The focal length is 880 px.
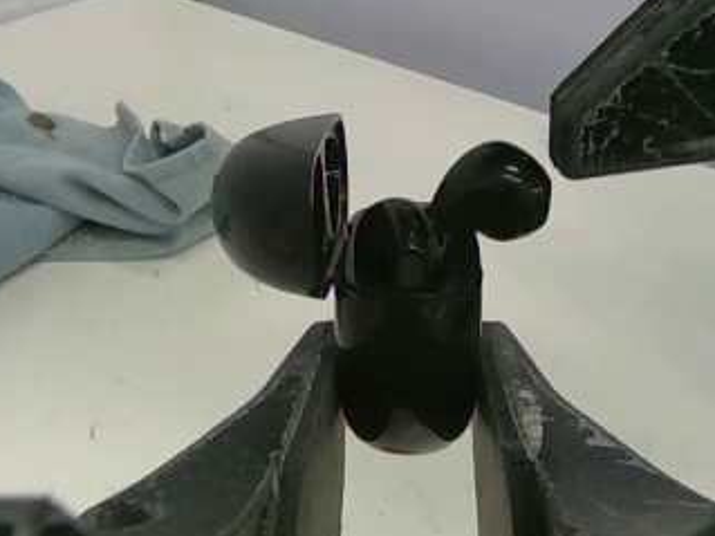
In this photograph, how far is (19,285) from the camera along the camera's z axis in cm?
48.7

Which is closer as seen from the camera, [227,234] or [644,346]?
[227,234]

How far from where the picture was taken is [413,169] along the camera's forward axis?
649 millimetres

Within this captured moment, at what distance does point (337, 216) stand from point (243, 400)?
0.329m

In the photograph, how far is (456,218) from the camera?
12.2 centimetres

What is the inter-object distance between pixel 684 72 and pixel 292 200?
0.172 feet

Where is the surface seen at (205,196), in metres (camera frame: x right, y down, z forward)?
(-0.084, -0.040, 0.494)

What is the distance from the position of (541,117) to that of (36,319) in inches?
18.38

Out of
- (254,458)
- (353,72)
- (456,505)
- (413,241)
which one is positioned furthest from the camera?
(353,72)

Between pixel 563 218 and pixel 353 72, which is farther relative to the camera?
pixel 353 72

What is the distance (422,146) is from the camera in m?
0.683

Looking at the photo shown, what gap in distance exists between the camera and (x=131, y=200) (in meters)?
0.490

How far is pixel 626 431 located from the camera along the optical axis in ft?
1.467

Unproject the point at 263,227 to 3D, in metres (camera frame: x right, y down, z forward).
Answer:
(-0.012, -0.005, 0.113)

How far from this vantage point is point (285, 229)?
0.366 feet

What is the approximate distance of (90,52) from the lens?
0.750 m

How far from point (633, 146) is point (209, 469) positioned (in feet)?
0.223

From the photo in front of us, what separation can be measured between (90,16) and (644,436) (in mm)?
624

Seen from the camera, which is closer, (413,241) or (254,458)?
(254,458)

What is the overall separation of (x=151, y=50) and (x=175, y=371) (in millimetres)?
410

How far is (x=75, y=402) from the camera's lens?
42.3cm

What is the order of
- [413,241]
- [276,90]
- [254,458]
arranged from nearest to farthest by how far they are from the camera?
[254,458]
[413,241]
[276,90]

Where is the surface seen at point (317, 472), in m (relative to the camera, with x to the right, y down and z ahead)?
(-0.004, 0.022, 0.097)
